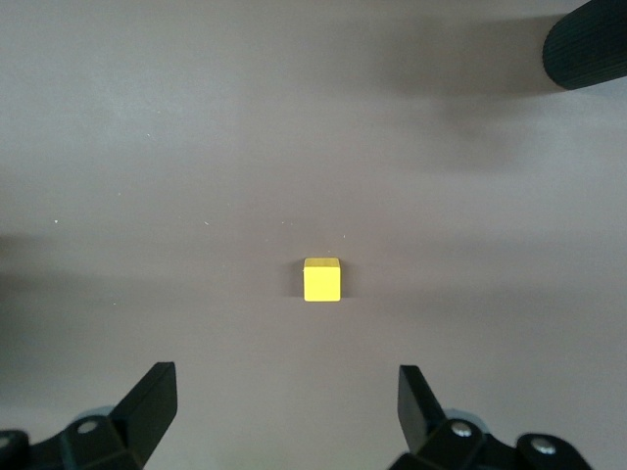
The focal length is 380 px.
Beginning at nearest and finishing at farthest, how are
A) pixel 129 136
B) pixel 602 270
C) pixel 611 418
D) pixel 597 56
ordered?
pixel 597 56 < pixel 129 136 < pixel 602 270 < pixel 611 418

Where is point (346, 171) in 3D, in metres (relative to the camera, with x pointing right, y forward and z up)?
(0.042, 0.532, 0.091)

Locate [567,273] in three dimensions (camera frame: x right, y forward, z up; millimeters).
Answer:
(375, 560, -55)

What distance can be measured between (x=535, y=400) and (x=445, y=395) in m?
0.147

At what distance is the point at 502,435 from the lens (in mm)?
620

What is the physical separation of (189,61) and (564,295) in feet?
2.087

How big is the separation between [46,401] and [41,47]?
1.775 feet

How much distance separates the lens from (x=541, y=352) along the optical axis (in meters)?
0.587

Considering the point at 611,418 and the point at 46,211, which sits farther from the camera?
the point at 611,418

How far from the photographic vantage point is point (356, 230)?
0.549 metres

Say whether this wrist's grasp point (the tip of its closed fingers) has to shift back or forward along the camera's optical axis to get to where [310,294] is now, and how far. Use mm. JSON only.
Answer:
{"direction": "forward", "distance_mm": 354}

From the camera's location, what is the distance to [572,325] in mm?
577

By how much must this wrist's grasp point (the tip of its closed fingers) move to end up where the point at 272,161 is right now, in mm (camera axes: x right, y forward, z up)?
(-49, 366, 165)

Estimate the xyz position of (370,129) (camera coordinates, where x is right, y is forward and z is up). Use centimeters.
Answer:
(7.5, 51.9, 14.6)

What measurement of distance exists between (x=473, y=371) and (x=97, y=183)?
0.635m

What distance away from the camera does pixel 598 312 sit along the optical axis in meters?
0.572

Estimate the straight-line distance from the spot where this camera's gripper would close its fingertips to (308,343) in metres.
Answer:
0.437

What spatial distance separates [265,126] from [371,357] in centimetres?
38.2

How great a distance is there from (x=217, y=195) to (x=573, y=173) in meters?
0.503

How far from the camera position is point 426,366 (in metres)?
0.594

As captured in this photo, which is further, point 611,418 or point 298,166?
point 611,418

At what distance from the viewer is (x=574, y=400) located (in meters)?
0.605

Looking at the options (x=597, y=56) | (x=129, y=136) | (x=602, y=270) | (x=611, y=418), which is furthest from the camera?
(x=611, y=418)

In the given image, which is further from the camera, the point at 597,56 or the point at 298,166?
the point at 298,166

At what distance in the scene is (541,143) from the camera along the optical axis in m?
0.520

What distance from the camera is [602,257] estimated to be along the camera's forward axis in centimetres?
55.4

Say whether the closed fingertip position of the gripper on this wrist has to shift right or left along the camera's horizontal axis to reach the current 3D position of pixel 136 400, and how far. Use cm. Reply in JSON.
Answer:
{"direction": "left", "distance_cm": 4.7}
